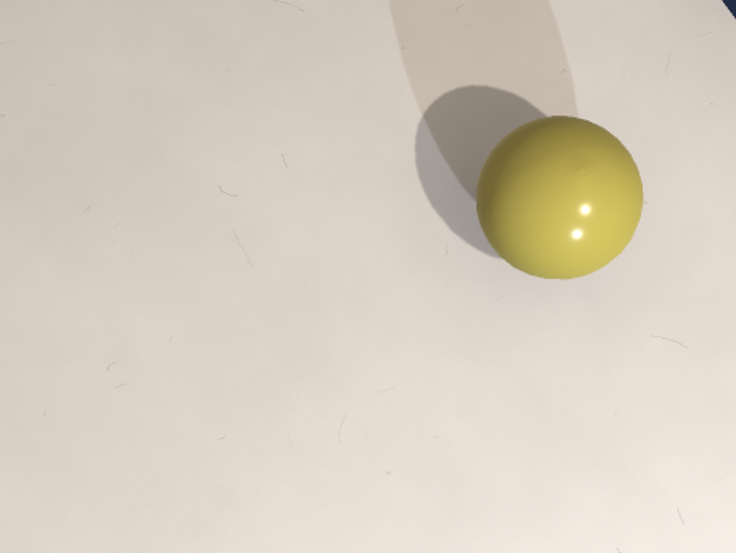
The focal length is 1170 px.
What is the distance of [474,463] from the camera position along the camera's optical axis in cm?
41.7

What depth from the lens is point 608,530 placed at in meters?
0.42

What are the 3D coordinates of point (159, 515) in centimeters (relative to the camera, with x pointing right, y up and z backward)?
(-7.1, -8.2, -39.9)

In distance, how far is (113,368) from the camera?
0.41 m

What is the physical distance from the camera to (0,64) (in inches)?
16.79

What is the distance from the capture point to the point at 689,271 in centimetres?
44.3

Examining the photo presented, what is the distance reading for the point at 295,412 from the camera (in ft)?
1.35

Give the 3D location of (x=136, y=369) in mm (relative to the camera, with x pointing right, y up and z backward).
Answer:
(-81, -33, -409)

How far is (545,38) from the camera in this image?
1.497 ft

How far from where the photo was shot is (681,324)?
438mm

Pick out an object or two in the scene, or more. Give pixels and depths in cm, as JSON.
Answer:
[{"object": "ball", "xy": [559, 197], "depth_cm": 38.4}]
